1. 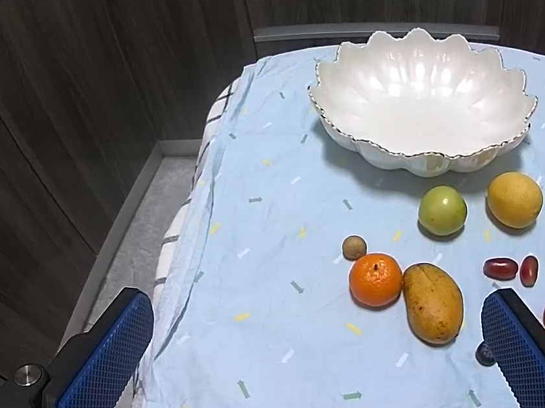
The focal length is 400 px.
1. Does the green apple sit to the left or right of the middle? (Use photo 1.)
right
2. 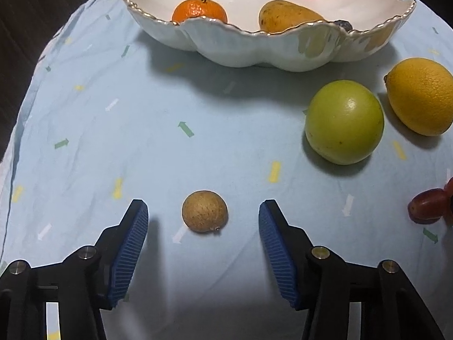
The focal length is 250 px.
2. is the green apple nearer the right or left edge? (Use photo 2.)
right
